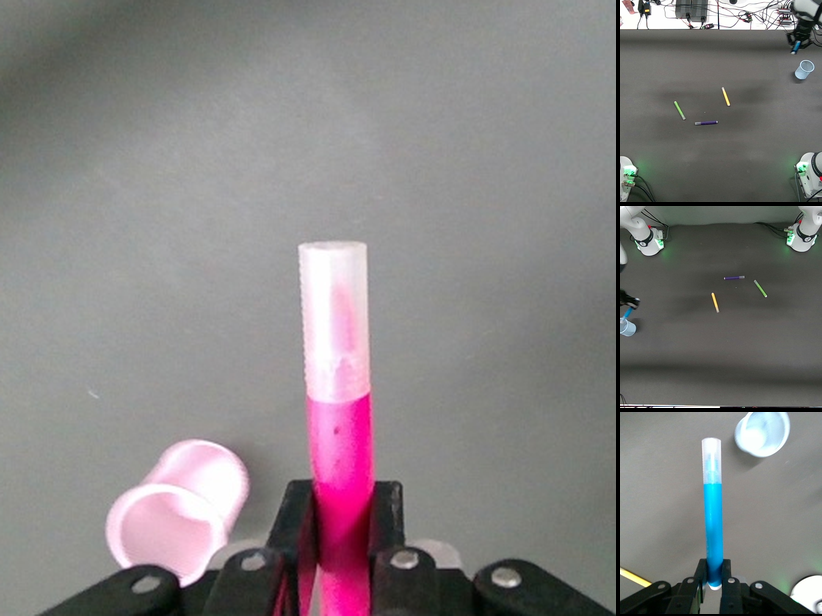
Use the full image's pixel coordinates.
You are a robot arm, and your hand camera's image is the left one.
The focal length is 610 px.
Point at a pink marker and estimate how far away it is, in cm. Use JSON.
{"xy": [336, 419], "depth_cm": 14.1}
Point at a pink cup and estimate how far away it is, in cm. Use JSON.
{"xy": [174, 510], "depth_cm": 55.4}
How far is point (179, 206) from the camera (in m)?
0.525
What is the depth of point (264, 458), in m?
0.568
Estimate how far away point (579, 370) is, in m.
0.546
